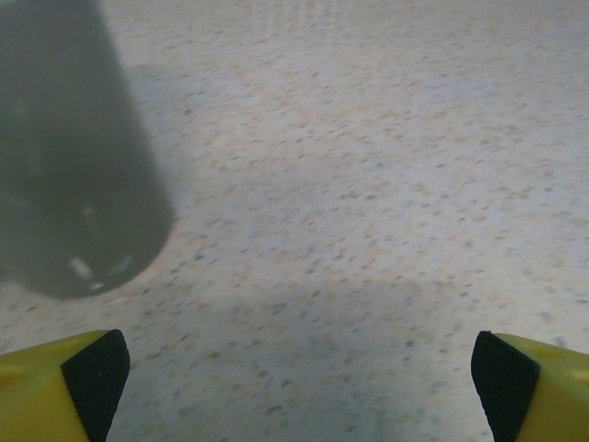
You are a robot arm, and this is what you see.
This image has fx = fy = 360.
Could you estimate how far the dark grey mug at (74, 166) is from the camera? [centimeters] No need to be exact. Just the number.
11
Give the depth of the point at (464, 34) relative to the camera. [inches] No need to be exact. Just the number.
12
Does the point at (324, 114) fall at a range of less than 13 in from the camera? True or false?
True.
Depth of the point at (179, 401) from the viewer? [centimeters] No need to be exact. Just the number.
13
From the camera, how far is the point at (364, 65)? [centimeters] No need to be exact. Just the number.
27
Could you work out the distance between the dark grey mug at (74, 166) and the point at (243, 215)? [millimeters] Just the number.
90
